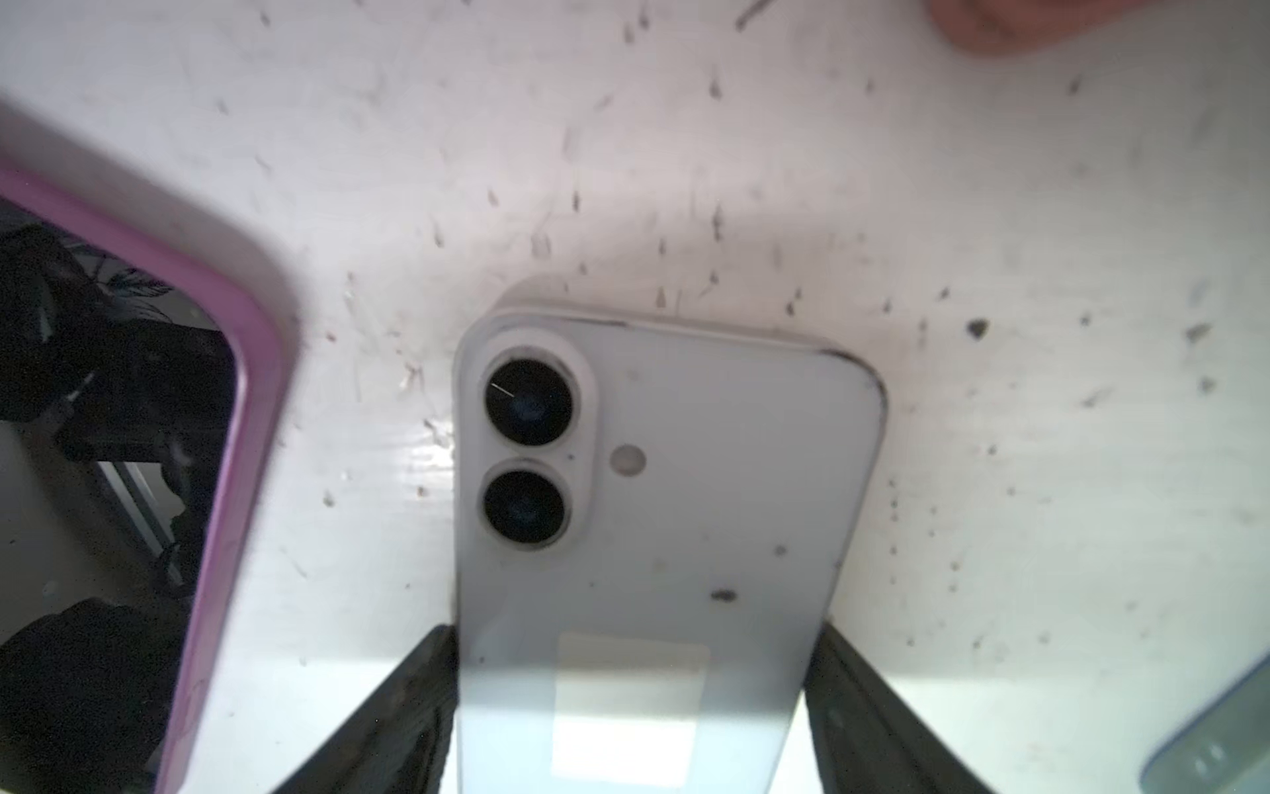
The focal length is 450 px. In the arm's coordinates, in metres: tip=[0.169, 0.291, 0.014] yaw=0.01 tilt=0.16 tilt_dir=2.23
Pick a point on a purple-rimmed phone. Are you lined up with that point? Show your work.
Purple-rimmed phone: pixel (104, 411)
Going straight down, the gripper lands at: (628, 645)
Gap right in the picture ≈ -0.085 m
Gap up in the picture ≈ 0.051 m
Picture right, in the arm's axes = (cos(yaw), sin(yaw)) = (cos(0.01), sin(0.01)) = (1.000, 0.010)
Picture up, in the arm's axes = (-sin(yaw), cos(yaw)) = (-0.010, 1.000)
Move = gap right × picture right + gap up × picture up = -0.085 × (1.000, 0.010) + 0.051 × (-0.010, 1.000) = (-0.086, 0.050) m
Target = tip + move = (0.169, 0.291) + (-0.086, 0.050) = (0.083, 0.341) m
Distance to move = √((-0.086)² + 0.050²) = 0.099 m
Lined up (within 0.02 m)? 0.099 ≥ 0.02, so no
